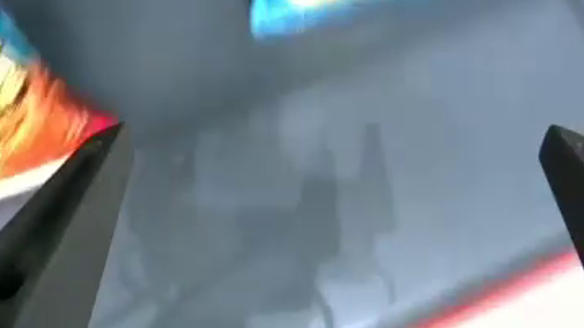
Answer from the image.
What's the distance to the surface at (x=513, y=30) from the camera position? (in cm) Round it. Approx. 31 cm.
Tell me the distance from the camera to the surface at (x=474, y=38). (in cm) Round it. Approx. 30 cm.
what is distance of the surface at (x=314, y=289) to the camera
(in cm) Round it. Approx. 26 cm.
